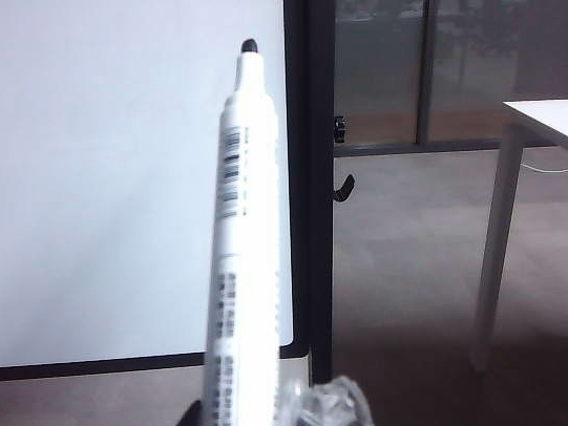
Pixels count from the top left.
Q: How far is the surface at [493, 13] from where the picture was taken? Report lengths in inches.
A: The depth is 112.6 in.
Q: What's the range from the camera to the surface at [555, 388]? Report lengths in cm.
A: Around 130.9 cm.
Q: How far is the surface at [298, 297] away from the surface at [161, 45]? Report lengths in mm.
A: Somewhere around 252 mm.
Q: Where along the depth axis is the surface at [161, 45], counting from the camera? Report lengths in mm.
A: Approximately 363 mm.
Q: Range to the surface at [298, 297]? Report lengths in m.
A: Roughly 0.460 m.
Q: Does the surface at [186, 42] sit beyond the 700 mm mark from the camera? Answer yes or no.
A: No.
